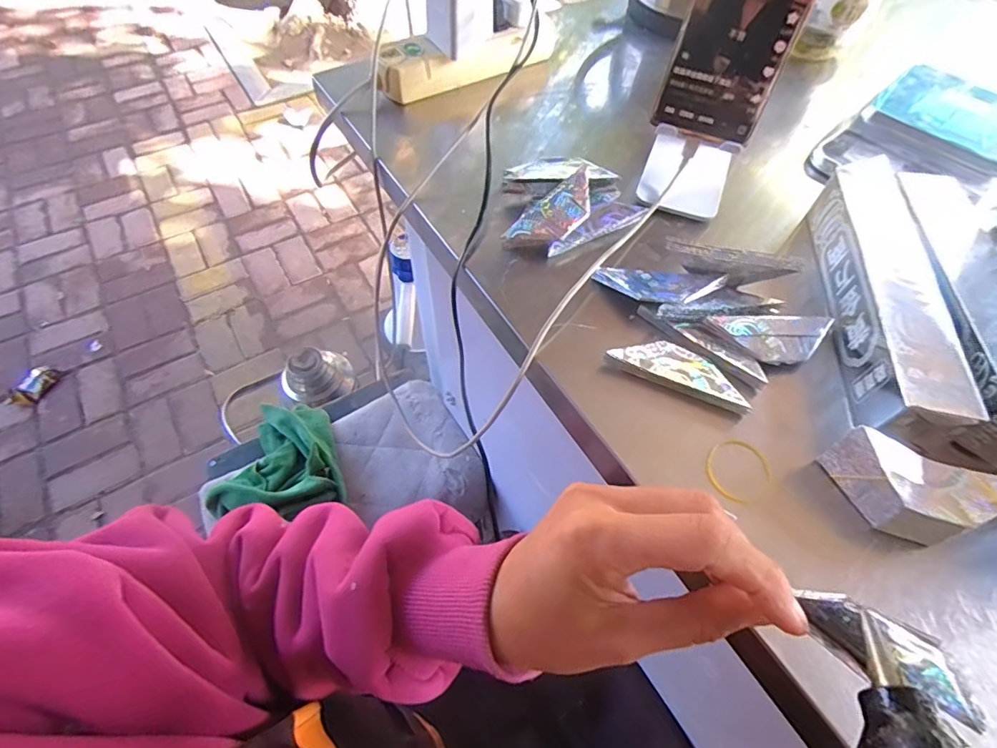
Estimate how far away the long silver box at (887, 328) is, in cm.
32.8
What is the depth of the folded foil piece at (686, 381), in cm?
31.3
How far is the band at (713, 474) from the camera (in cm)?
28.4
